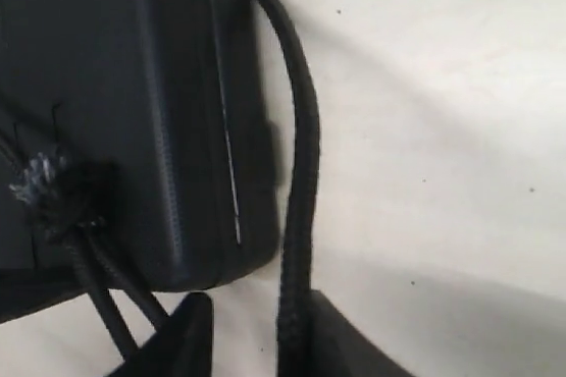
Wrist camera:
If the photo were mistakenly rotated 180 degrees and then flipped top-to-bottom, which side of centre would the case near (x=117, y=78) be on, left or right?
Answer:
right
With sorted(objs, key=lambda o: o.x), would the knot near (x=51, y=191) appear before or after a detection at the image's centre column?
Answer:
before
